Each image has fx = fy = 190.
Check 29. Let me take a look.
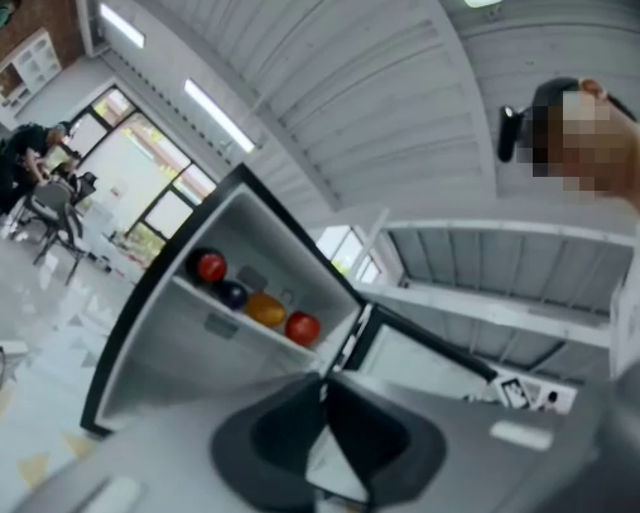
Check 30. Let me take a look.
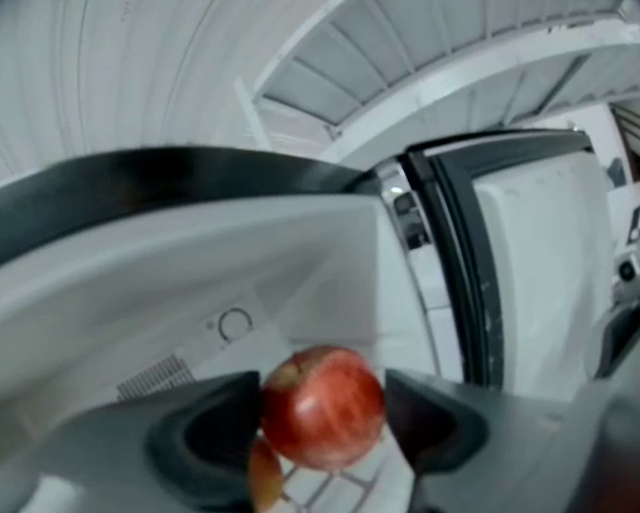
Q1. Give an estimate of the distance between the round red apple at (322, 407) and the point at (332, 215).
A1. Roughly 94 millimeters.

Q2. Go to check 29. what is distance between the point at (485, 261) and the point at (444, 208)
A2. Roughly 957 millimeters.

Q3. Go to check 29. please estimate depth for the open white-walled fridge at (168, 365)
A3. Roughly 338 millimeters.

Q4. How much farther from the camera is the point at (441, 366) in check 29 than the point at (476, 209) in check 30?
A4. 255 millimeters.

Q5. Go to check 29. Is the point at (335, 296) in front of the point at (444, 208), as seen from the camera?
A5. Yes.

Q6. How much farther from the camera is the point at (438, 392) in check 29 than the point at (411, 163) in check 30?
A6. 223 millimeters.

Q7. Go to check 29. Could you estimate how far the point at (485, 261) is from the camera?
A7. Roughly 832 millimeters.

